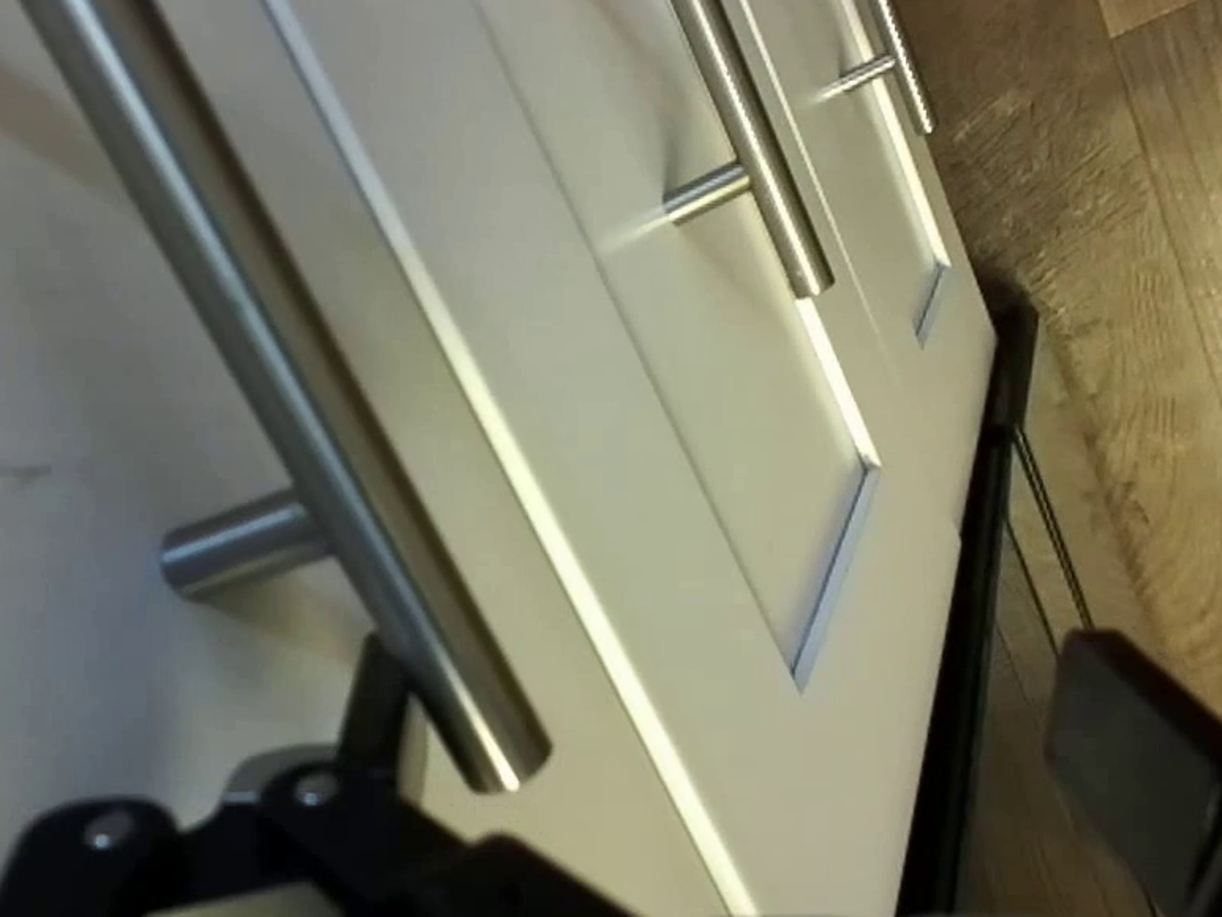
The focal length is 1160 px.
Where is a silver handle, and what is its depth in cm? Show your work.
Pixel: (234, 271)
Edges: (250, 403), (341, 352)
Span in pixels = sqrt((341 - 250)**2 + (403 - 352)**2) = 104 px
Real span ~ 1.2 cm
Depth = focal length * real span / span in pixels = 1160 * 1.2 / 104 = 13.4 cm
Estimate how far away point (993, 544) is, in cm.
55.7
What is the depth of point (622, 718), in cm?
24.8
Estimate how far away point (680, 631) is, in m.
0.279
